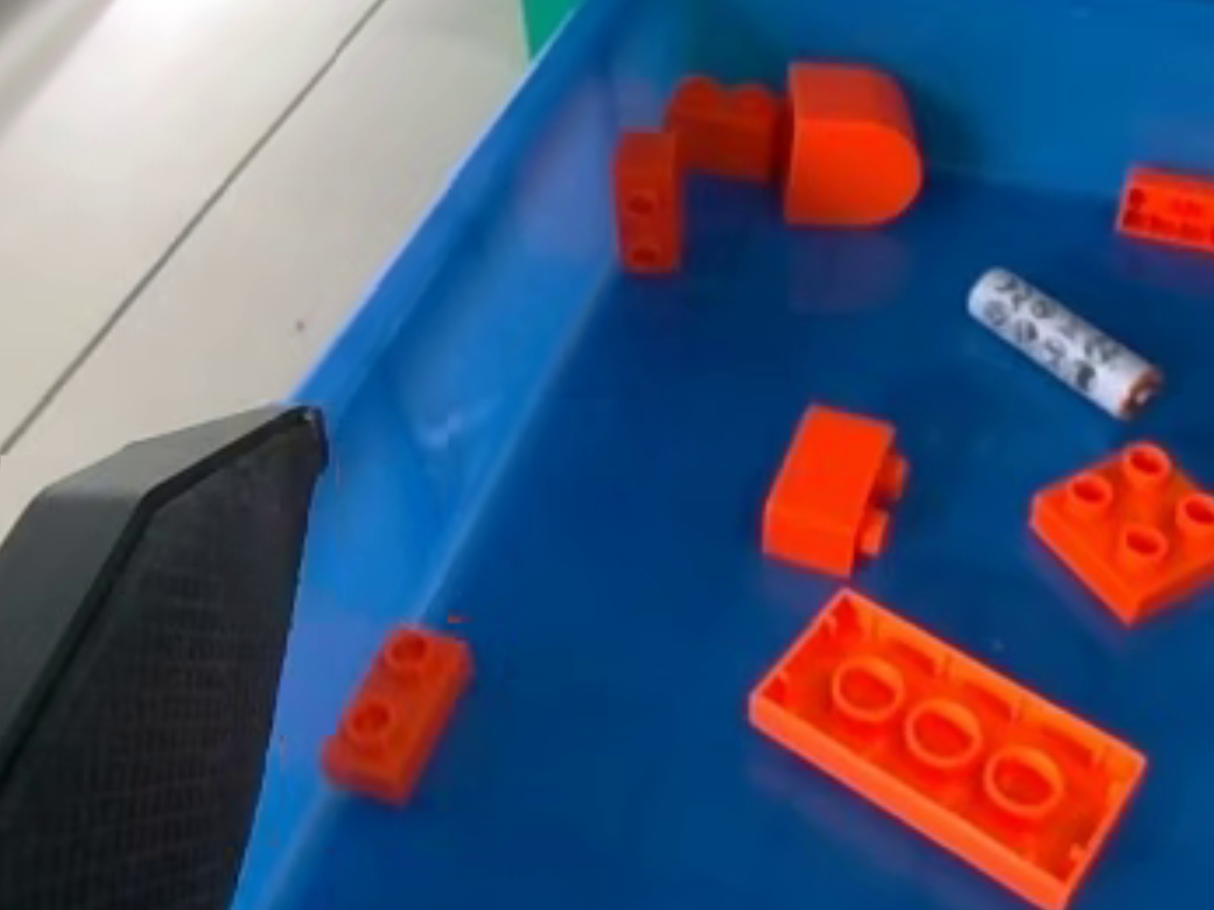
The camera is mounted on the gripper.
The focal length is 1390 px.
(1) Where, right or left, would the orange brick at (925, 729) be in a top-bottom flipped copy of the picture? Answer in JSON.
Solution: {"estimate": "right"}
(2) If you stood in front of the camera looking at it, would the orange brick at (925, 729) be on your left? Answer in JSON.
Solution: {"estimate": "yes"}
